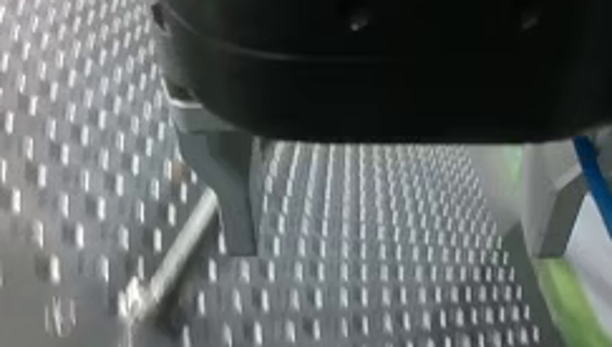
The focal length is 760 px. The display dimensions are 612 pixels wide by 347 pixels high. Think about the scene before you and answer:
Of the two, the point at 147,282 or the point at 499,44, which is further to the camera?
the point at 147,282

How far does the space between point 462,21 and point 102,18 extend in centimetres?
34.8

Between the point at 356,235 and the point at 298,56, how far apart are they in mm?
269

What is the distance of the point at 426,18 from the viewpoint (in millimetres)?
78

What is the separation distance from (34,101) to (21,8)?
87 millimetres

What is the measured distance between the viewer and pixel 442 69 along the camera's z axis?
82mm

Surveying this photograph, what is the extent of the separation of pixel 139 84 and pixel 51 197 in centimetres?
12.5

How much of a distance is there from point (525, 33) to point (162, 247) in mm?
187

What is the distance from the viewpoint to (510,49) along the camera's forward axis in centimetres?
8.0

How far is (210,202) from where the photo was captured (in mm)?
292

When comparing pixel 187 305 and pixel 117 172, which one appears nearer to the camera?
pixel 187 305

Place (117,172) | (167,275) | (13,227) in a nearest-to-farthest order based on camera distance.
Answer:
(13,227) → (167,275) → (117,172)

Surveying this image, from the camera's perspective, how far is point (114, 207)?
0.25 m

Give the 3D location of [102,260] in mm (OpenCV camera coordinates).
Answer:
(-59, 25, 224)

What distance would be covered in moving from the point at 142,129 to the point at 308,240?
0.08 metres

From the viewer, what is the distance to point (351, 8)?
3.04 inches

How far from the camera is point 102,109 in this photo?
0.31m

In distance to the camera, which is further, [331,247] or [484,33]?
[331,247]

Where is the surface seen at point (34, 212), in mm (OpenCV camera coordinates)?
(-79, 11, 226)

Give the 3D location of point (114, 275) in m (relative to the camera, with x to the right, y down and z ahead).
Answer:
(-0.055, 0.029, 0.222)

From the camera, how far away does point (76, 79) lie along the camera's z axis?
320 millimetres

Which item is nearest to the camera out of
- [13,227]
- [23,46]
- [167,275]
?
[13,227]

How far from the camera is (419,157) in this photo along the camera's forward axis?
1.724ft
